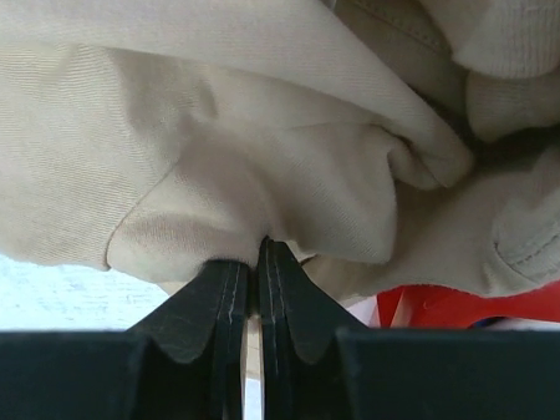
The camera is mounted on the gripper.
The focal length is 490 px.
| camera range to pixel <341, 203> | 149 millimeters |
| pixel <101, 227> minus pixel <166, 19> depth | 40 millimeters |
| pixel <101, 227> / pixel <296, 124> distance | 72 millimeters |
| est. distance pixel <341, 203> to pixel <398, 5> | 60 millimeters |
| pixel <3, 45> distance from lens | 129 millimeters |
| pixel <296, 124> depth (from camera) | 142 millimeters |
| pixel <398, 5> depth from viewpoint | 140 millimeters |
